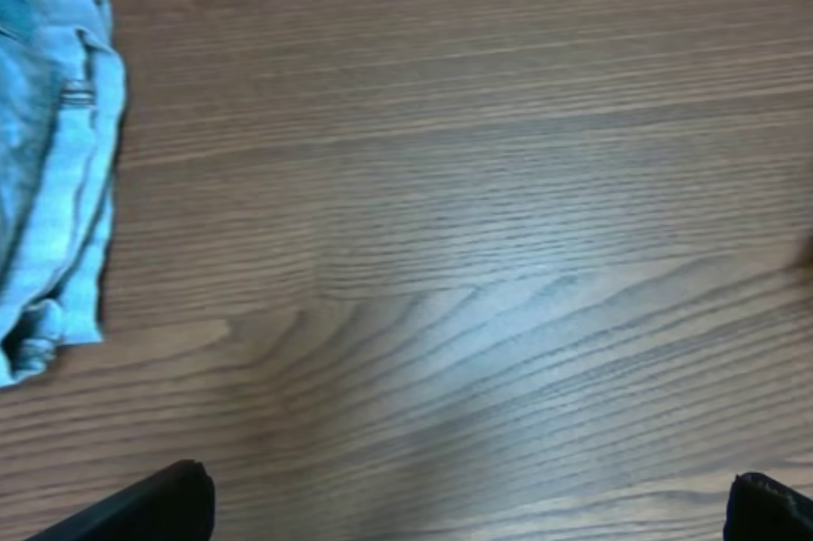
- The cloth at column 29, row 59 — how much sideways and how much up or down to line up in cm?
= left by 20.6, then up by 6.4
- In the approach direction, what's the distance between the fingertips and the cloth at column 29, row 59 in cm? Number only.
= 20.2
